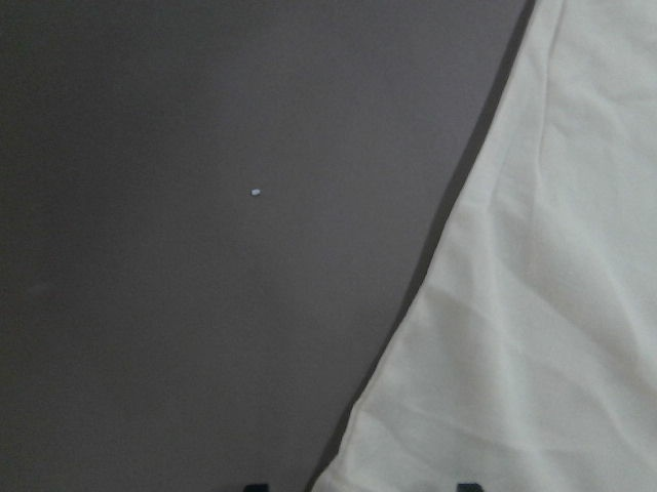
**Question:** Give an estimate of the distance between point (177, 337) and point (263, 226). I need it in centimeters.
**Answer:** 4.6

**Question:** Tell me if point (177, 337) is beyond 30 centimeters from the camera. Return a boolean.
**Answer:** false

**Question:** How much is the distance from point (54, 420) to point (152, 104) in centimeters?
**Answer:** 10.7

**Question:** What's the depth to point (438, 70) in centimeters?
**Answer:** 17.1

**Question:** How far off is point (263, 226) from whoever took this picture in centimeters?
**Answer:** 16.1

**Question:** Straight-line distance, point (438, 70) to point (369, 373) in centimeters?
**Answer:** 11.0

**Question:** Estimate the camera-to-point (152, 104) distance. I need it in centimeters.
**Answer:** 16.1

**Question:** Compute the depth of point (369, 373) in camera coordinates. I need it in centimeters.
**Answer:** 16.1

